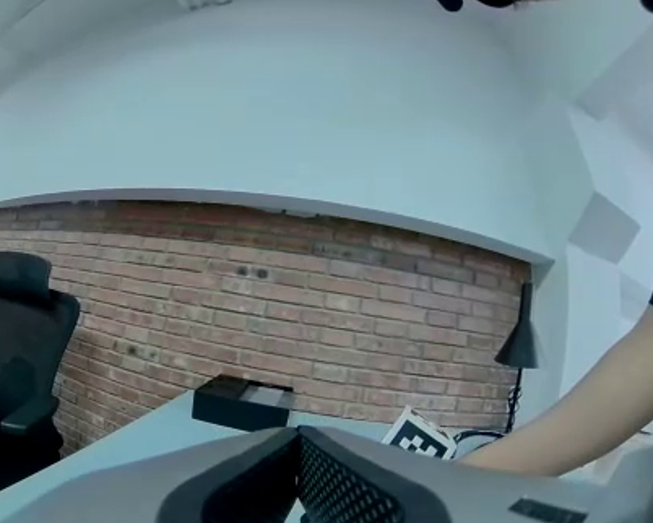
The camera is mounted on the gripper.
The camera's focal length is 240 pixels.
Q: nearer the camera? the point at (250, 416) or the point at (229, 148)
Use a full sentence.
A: Of the point at (250, 416) and the point at (229, 148), the one in front from the camera's view is the point at (250, 416).
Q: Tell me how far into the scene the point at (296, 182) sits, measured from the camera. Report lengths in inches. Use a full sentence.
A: Relative to the camera, the point at (296, 182) sits at a depth of 29.5 in.
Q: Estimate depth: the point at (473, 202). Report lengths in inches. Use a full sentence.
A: In camera coordinates, the point at (473, 202) has a depth of 31.1 in.
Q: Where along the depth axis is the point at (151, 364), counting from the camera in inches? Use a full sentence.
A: In camera coordinates, the point at (151, 364) has a depth of 27.1 in.
